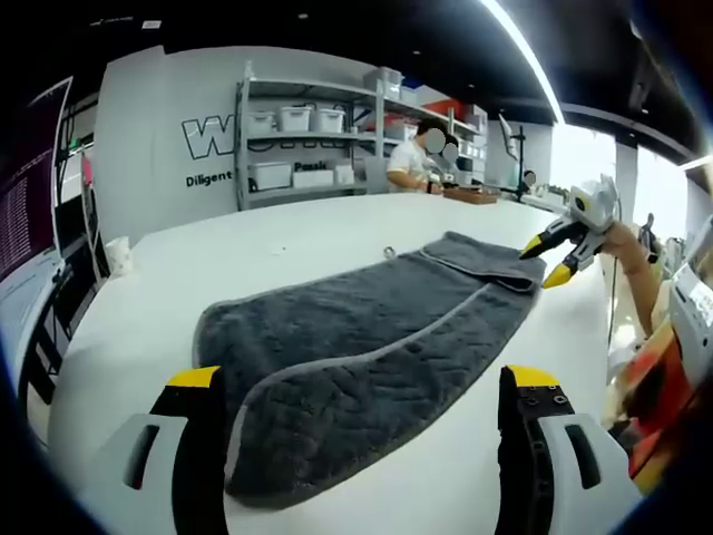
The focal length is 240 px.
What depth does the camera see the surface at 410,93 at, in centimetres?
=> 253.6 centimetres.
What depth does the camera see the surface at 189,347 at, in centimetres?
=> 20.7 centimetres.
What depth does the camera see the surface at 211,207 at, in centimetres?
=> 214.5 centimetres.
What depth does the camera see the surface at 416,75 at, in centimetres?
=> 304.2 centimetres.
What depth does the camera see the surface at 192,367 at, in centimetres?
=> 18.1 centimetres.
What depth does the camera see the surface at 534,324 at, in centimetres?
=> 25.1 centimetres.
